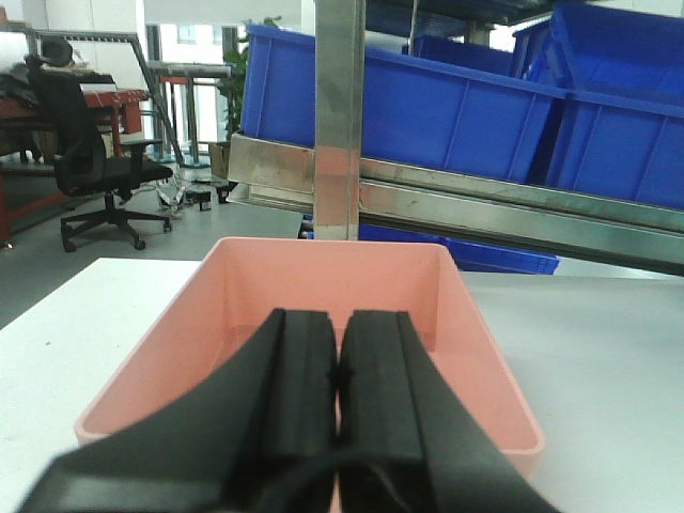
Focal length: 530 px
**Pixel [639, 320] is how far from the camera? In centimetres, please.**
roughly 68.1 cm

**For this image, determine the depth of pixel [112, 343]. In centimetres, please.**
roughly 55.3 cm

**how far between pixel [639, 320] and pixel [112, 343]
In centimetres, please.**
roughly 63.6 cm

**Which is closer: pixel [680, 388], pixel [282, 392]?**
pixel [282, 392]

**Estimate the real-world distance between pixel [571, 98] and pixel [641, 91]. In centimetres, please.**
roughly 37.1 cm

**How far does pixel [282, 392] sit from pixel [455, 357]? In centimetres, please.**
roughly 40.5 cm

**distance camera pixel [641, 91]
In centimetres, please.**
roughly 101.2 cm

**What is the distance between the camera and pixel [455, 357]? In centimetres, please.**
roughly 46.2 cm

